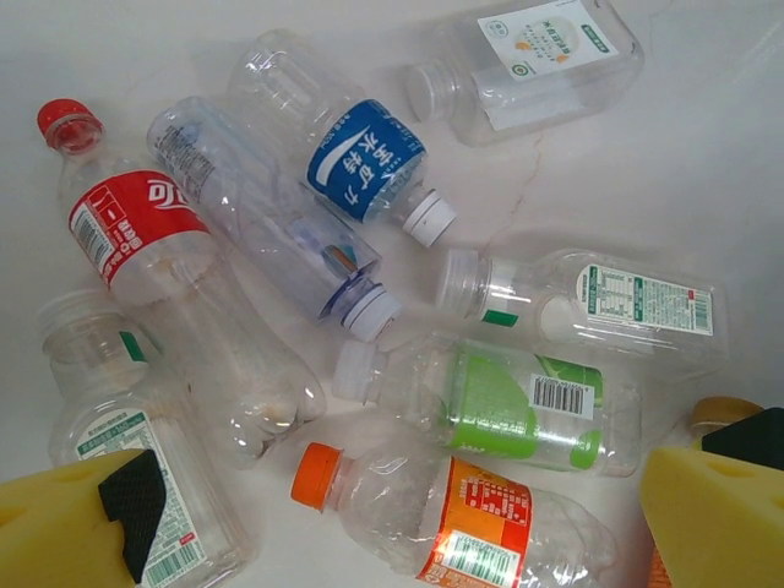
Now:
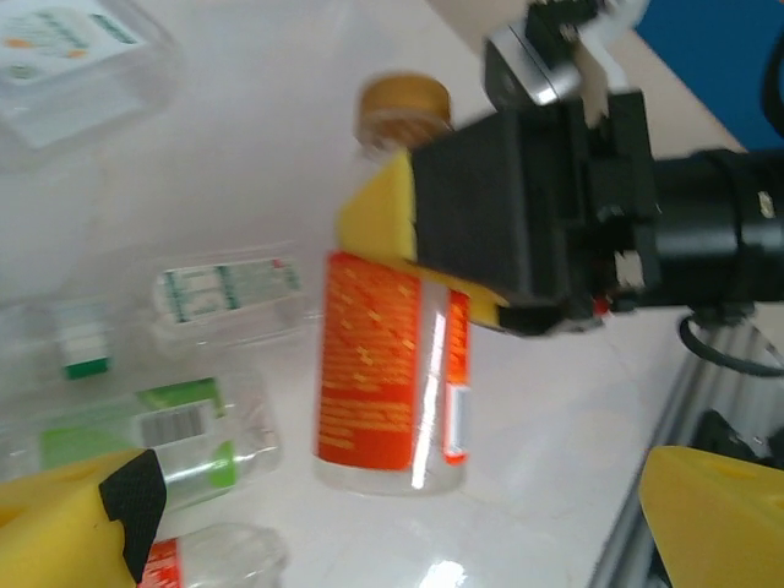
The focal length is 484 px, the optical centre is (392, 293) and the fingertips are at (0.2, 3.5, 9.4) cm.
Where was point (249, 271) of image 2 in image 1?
[663, 292]
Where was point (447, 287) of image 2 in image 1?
out of view
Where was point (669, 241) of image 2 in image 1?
out of view
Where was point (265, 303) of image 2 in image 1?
[667, 327]
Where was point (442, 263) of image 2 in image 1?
out of view
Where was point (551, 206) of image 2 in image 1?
out of view
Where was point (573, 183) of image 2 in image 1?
out of view
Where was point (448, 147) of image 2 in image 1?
out of view
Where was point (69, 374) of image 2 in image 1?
[487, 316]
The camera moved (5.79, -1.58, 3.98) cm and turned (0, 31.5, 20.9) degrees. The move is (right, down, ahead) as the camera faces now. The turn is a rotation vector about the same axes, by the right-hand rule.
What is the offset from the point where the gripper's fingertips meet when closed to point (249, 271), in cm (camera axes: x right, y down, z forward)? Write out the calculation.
Match in image 1: (663, 292)
Lens distortion: small
Without the rotation = (663, 292) rotated by (0, -31.5, -20.9) degrees = (363, 253)
Disparity in x = 363 - 249 = 114 px
Pixels from centre = 363 - 392 = -29 px
Depth = (focal length * move right - pixels from centre * move ahead) / disparity = (484 * 5.79 - (-29) * 3.98) / 114 = (2802.36 - (-115.42)) / 114 = 2917.78 / 114 = 25.6 cm
Right of the camera = (x - centre x) * depth / focal length = (249 - 392) * 25.6 / 484 = -7.6 cm
Down from the camera = (y - centre y) * depth / focal length = (271 - 293) * 25.6 / 484 = -1.2 cm
Offset = (right, down, depth) - fingertips = (-7.6, -1.2, 25.6) - (0.2, 3.5, 9.4) = (-7.8, -4.7, 16.2) cm
Would the fingertips close on that exact spot? no
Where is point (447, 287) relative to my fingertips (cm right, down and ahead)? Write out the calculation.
Match in image 1: out of view, so can't triangulate
Estimated depth ~ 16.3 cm
Right of the camera = (x - centre x) * depth / focal length = (447 - 392) * 16.3 / 484 = 1.9 cm
Down from the camera = (y - centre y) * depth / focal length = (287 - 293) * 16.3 / 484 = -0.2 cm
Offset = (right, down, depth) - fingertips = (1.9, -0.2, 16.3) - (0.2, 3.5, 9.4) = (1.7, -3.7, 6.9) cm
Would the fingertips close on that exact spot? no
